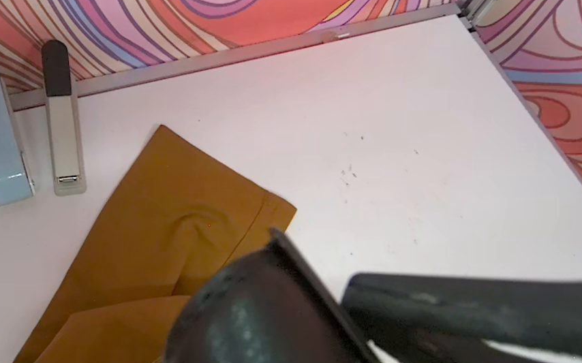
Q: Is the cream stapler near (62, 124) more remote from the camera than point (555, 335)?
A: Yes.
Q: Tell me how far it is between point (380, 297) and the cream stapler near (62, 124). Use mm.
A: 429 mm.
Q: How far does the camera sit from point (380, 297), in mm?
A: 93 mm.
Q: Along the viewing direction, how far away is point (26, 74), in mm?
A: 481 mm.
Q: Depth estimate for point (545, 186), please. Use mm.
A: 682 mm.
